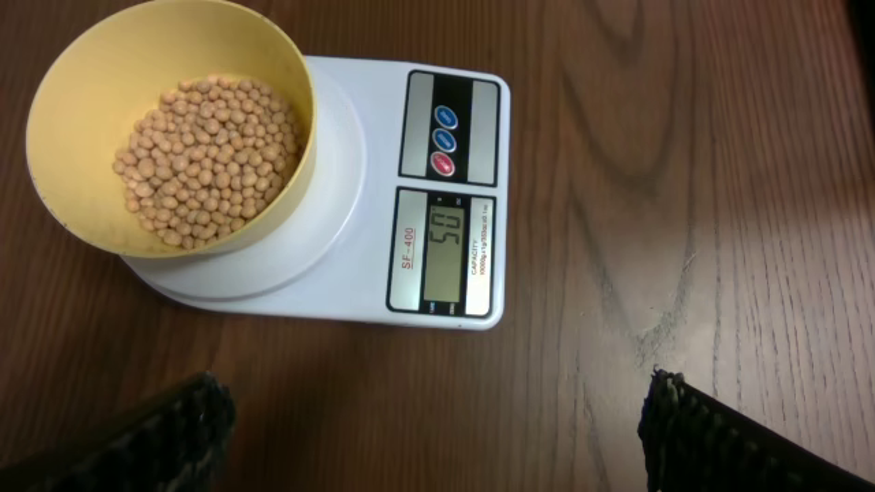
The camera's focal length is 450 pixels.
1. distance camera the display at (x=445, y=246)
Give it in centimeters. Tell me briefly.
The z-distance from the camera to the display at (x=445, y=246) is 24.0 centimeters.
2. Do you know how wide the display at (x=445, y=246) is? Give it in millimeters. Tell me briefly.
The display at (x=445, y=246) measures 19 millimeters across.
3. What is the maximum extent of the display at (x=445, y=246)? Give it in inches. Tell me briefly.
Physically, the display at (x=445, y=246) is about 2.0 inches in length.
